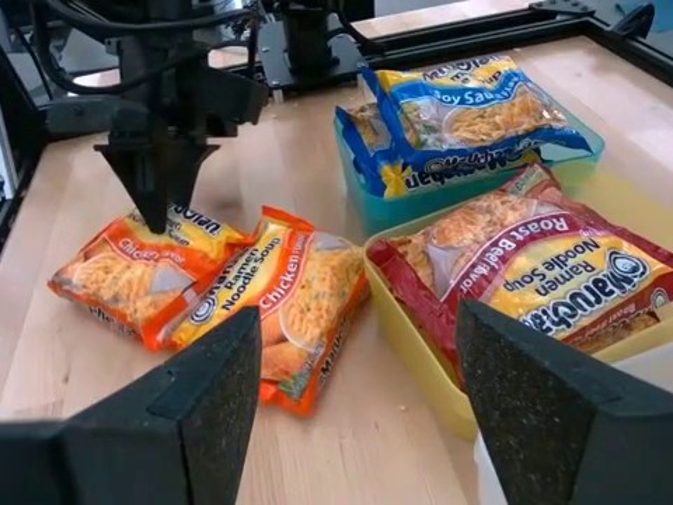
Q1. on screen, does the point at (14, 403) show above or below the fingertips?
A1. below

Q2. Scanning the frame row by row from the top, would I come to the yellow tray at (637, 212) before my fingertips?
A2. yes

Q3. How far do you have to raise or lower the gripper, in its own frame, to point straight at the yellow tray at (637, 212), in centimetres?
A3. down by 2.6 cm

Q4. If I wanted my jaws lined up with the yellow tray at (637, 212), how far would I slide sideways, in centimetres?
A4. right by 20.9 cm

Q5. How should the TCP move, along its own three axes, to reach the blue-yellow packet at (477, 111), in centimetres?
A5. right by 10.5 cm, then up by 3.6 cm, then forward by 24.0 cm

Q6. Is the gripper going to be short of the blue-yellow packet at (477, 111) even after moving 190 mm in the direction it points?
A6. yes

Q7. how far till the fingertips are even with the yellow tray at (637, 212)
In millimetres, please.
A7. 201 mm

